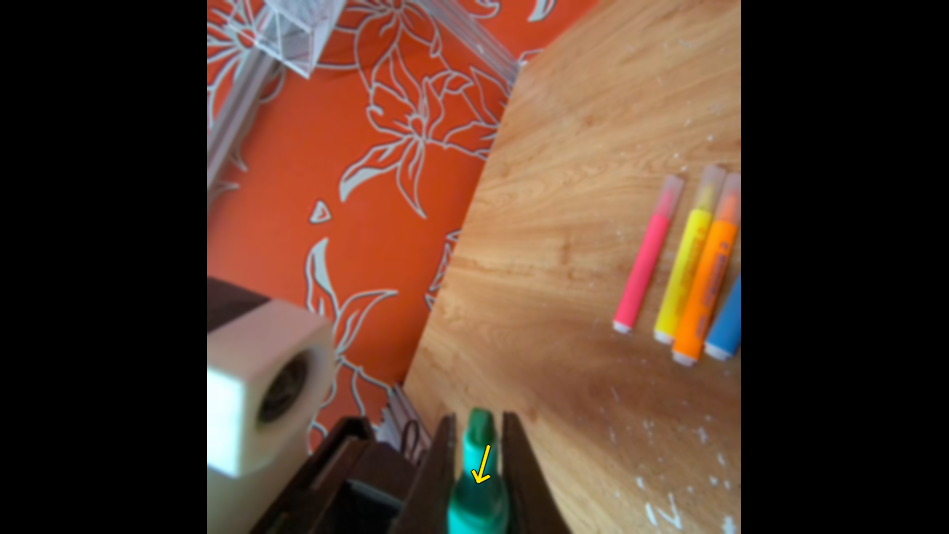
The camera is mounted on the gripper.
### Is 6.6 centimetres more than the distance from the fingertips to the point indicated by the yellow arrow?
yes

